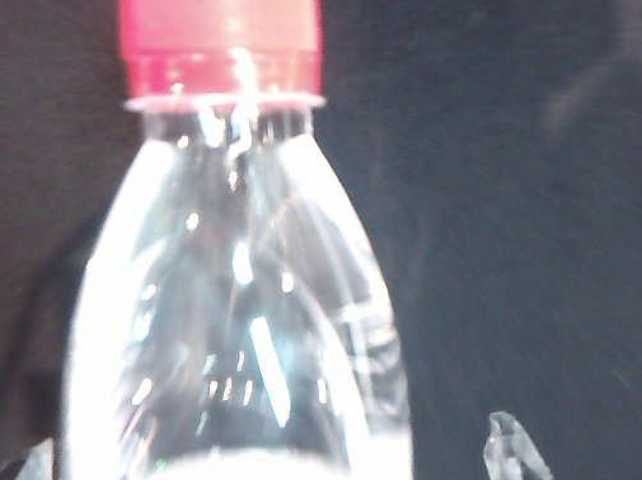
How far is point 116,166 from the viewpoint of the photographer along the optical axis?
0.136 metres

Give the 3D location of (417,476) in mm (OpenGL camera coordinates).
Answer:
(25, -62, -151)

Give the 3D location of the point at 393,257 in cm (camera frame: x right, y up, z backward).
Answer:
(1.7, -0.4, -13.6)

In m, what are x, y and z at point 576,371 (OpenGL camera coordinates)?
(0.061, -0.032, -0.140)

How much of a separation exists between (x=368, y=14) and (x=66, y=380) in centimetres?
11.6

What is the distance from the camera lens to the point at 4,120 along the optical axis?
5.34 inches

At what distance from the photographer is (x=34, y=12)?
0.129 meters

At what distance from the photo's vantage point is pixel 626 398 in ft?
0.461

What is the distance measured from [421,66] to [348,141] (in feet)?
0.073

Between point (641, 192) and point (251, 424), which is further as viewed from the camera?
point (641, 192)

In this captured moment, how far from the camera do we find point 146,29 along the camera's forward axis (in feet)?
0.291

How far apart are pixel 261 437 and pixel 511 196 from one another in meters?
0.076

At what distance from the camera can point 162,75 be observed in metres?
0.089

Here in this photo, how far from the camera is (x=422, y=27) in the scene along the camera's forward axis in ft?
0.403

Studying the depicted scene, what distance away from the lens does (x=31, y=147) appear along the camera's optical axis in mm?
137

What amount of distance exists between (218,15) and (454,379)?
101mm

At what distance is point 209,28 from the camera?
8.5 cm

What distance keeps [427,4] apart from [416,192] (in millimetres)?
40

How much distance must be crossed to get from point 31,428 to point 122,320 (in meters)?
0.083

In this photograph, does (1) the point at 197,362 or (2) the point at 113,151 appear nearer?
(1) the point at 197,362

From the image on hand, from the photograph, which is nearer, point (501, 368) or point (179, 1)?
point (179, 1)
